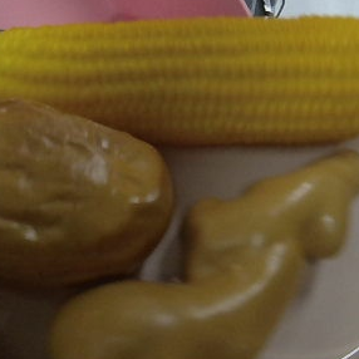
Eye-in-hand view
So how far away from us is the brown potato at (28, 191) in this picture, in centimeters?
15.0

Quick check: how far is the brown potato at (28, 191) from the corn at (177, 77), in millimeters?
59

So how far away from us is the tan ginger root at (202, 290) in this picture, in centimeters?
15.8

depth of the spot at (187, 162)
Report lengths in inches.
7.6

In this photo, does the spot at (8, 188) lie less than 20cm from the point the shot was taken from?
yes

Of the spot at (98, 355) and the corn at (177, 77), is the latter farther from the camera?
yes

